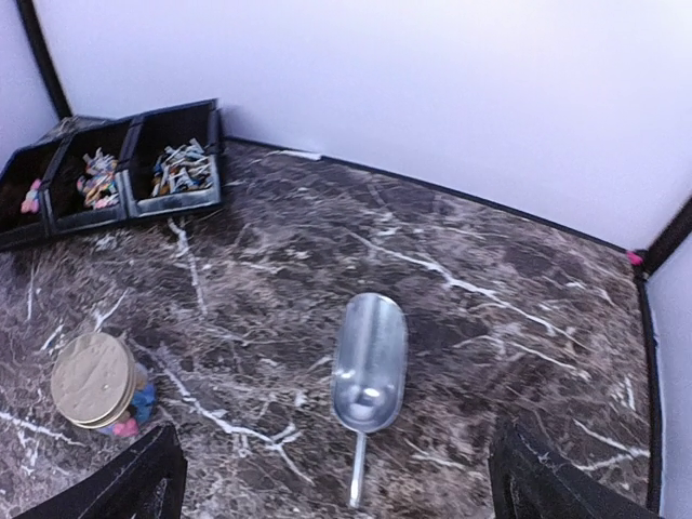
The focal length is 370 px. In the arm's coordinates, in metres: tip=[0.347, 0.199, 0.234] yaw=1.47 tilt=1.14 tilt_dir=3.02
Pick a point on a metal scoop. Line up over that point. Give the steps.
Metal scoop: at (369, 375)
Where the gripper would land: (326, 494)
Offset right in the picture ≈ 0.033 m
Offset up in the picture ≈ 0.093 m
Picture right, in the arm's axes = (cos(yaw), sin(yaw)) = (cos(1.47), sin(1.47)) = (0.101, 0.995)
Picture up, in the arm's axes = (-sin(yaw), cos(yaw)) = (-0.995, 0.101)
Move = offset right * picture right + offset up * picture up = 0.033 * (0.101, 0.995) + 0.093 * (-0.995, 0.101) = (-0.089, 0.042) m
New position = tip + move = (0.347, 0.199) + (-0.089, 0.042) = (0.258, 0.241) m
Distance to move = sqrt((-0.089)^2 + 0.042^2) = 0.098 m
Lined up already (within 0.02 m)? 0.098 >= 0.02, so no
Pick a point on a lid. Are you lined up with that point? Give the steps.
Lid: at (92, 381)
Where the gripper would land: (326, 494)
Offset right in the picture ≈ -0.192 m
Offset up in the picture ≈ 0.062 m
Picture right, in the arm's axes = (cos(yaw), sin(yaw)) = (cos(1.47), sin(1.47)) = (0.101, 0.995)
Picture up, in the arm's axes = (-sin(yaw), cos(yaw)) = (-0.995, 0.101)
Move = offset right * picture right + offset up * picture up = -0.192 * (0.101, 0.995) + 0.062 * (-0.995, 0.101) = (-0.081, -0.185) m
New position = tip + move = (0.347, 0.199) + (-0.081, -0.185) = (0.266, 0.014) m
Distance to move = sqrt((-0.081)^2 + (-0.185)^2) = 0.202 m
Lined up (within 0.02 m)? 0.202 >= 0.02, so no
